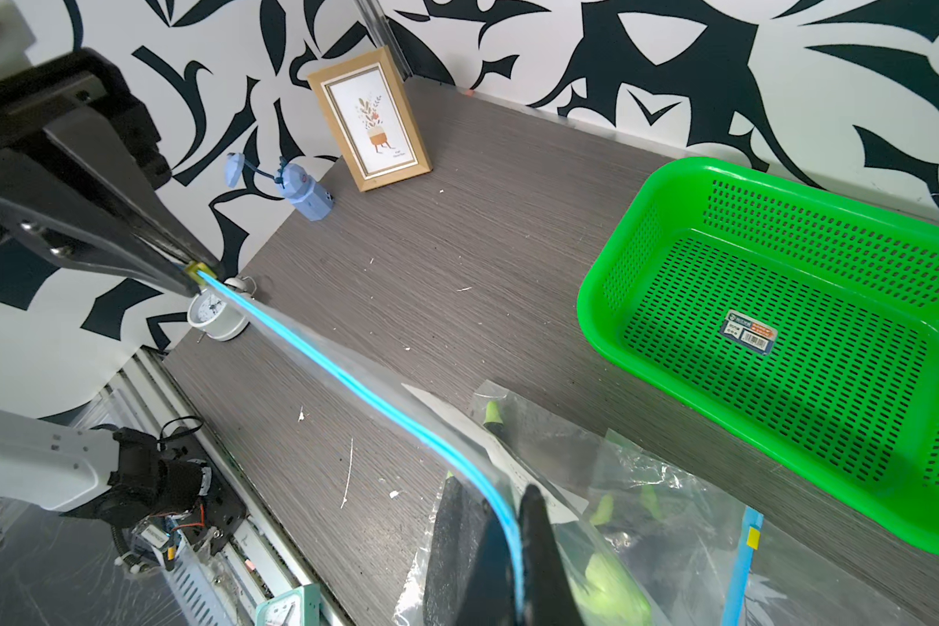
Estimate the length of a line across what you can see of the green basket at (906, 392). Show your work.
Actual span: about 25.4 cm
Edge pixels: (777, 460), (922, 222)
Apparent span = sqrt((922 - 777)^2 + (460 - 222)^2) = 279 px
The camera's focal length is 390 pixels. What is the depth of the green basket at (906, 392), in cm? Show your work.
Depth = focal length * actual span / apparent span = 390 * 25.4 / 279 = 35.5 cm
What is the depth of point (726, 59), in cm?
46.8
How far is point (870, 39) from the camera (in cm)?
37.6
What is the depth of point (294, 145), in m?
0.788
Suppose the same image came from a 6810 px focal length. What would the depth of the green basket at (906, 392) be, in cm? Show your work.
Depth = focal length * actual span / apparent span = 6810 * 25.4 / 279 = 620.0 cm
